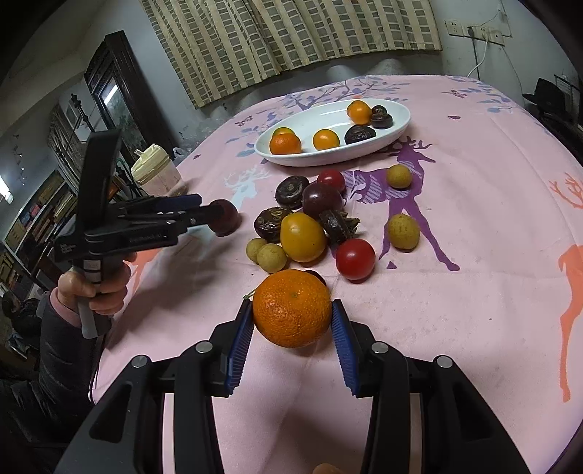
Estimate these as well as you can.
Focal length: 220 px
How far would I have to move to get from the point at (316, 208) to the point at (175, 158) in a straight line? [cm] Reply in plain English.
Taking depth into account, the point at (316, 208) and the point at (175, 158) are 135.6 cm apart.
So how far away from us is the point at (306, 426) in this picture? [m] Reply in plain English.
In this image, the depth of the point at (306, 426) is roughly 0.101 m.
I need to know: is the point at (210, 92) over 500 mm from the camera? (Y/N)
Y.
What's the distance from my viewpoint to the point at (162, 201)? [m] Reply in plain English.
Measured from the camera, the point at (162, 201) is 0.229 m away.
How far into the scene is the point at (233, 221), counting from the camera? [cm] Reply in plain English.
Relative to the camera, the point at (233, 221) sits at a depth of 25.3 cm.
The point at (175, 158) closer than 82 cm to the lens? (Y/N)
N.
